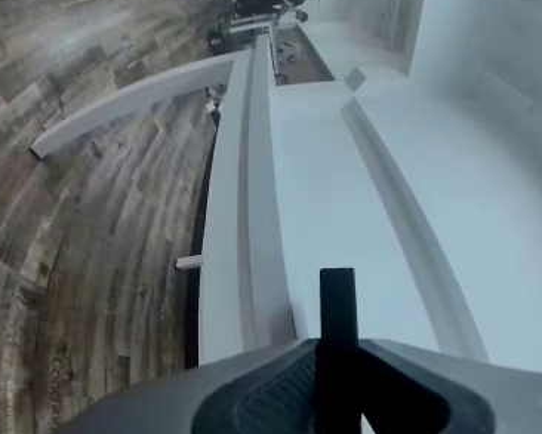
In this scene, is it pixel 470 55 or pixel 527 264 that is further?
pixel 470 55

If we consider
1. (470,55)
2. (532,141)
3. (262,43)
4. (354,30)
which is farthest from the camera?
(354,30)

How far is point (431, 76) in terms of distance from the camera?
5.536ft

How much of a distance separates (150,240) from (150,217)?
11.4 centimetres

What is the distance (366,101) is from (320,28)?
3840mm

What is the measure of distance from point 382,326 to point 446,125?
1748mm

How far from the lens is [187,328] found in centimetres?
112.8

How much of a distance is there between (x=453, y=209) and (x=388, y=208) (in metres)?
0.402

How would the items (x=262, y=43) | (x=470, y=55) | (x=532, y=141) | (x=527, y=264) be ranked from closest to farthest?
(x=262, y=43)
(x=527, y=264)
(x=532, y=141)
(x=470, y=55)

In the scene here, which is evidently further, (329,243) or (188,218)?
(188,218)

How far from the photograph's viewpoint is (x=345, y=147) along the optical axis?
1.688 metres

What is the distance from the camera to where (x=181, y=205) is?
1383 millimetres

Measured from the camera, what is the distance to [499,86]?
1.302m

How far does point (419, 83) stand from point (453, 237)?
1828mm

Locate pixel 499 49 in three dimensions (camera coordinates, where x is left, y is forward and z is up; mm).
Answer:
(-2207, 1235, 1871)

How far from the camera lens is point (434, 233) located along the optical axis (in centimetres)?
95.2

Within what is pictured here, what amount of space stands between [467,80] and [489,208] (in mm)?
1790

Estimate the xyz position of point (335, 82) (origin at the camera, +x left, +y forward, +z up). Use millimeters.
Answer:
(-614, 2130, 1456)

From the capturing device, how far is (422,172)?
1203mm

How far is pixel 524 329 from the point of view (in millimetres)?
528

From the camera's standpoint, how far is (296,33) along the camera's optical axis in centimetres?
422.3

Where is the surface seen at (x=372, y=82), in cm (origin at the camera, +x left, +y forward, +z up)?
(-89.3, 181.0, 131.8)

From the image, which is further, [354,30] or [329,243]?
[354,30]
